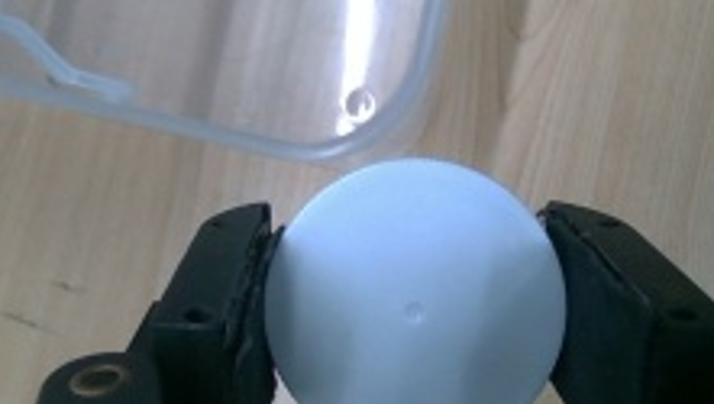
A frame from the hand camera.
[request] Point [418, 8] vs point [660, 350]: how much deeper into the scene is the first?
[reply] 21.7cm
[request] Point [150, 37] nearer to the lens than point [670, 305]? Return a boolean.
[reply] false
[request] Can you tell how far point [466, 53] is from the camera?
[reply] 28.4cm
